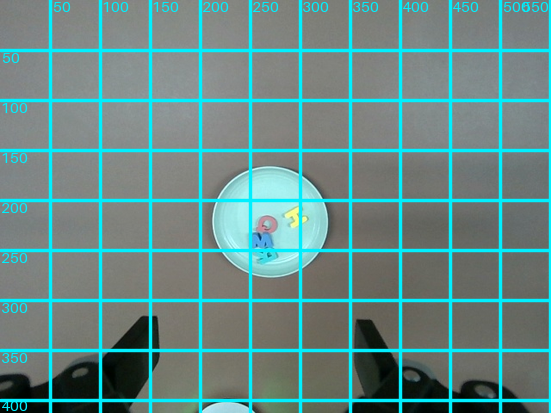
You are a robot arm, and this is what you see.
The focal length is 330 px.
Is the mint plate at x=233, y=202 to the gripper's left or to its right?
Left, I think.

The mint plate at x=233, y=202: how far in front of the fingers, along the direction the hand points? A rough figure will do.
43 centimetres.

